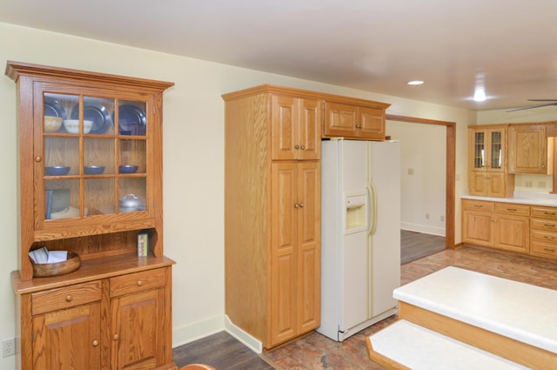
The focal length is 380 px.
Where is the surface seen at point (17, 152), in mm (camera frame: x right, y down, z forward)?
(-1651, -204, 2414)

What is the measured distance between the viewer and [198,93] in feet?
10.5

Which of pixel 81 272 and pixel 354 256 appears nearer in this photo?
pixel 81 272

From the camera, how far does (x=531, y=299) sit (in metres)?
1.93

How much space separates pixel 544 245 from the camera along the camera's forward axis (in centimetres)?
555

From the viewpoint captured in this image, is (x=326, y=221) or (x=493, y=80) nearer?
(x=326, y=221)

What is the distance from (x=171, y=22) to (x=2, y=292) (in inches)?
78.8

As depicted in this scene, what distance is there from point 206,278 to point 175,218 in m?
0.62

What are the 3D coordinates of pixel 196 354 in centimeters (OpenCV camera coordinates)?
(-65, 135, 302)

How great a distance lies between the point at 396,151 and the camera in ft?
12.0

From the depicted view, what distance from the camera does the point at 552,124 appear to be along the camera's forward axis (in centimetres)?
569

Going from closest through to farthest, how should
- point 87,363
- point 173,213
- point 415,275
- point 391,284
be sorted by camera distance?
point 87,363, point 173,213, point 391,284, point 415,275

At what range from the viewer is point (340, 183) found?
10.5 feet

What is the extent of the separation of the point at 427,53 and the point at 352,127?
886 mm

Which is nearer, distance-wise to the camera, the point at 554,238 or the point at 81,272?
the point at 81,272

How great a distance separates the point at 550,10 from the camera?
6.92 ft

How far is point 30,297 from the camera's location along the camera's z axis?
6.96 feet

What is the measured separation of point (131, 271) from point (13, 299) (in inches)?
30.6

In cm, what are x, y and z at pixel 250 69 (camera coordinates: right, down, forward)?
(-26, -106, 349)

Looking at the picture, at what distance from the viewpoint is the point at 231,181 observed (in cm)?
331

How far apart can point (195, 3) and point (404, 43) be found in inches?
59.0

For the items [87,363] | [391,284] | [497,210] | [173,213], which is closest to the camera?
[87,363]

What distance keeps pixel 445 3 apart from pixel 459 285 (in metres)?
1.54
